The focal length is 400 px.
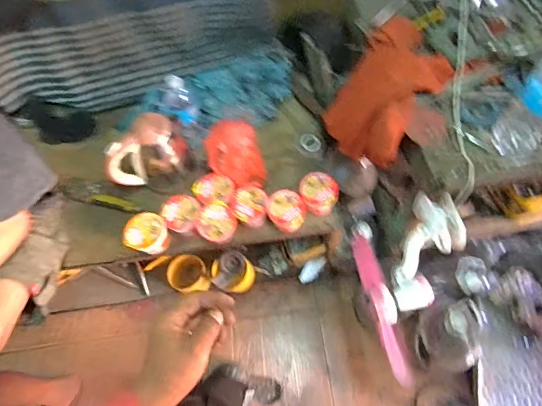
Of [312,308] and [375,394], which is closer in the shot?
[375,394]

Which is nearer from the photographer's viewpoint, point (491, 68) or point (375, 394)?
point (491, 68)

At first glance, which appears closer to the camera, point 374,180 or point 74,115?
point 374,180

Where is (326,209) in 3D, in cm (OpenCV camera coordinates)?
(14.2, 1.5, 100.2)

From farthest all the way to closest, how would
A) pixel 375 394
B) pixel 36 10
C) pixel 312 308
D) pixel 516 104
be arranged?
pixel 312 308 → pixel 375 394 → pixel 36 10 → pixel 516 104

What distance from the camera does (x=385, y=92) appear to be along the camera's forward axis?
81.1 centimetres

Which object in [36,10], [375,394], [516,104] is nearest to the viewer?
[516,104]

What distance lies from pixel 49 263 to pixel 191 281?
44.3 centimetres

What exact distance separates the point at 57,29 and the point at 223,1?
0.429 metres

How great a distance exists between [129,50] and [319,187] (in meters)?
0.663

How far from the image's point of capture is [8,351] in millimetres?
1314

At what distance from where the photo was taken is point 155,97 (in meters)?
1.149

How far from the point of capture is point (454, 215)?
80.6cm

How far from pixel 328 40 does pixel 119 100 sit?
0.654 metres

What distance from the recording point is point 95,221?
1094 millimetres

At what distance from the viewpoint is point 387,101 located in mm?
807

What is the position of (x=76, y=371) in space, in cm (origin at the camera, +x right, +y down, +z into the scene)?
(-62.4, 54.2, 138.9)

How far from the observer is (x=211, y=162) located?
1010 millimetres

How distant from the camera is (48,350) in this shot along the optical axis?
4.480 feet

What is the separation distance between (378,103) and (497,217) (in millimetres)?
513

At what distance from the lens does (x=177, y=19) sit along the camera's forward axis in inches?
42.51

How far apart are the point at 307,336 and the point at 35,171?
924 mm

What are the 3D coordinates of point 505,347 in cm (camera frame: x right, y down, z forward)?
(63.0, 38.7, 105.1)
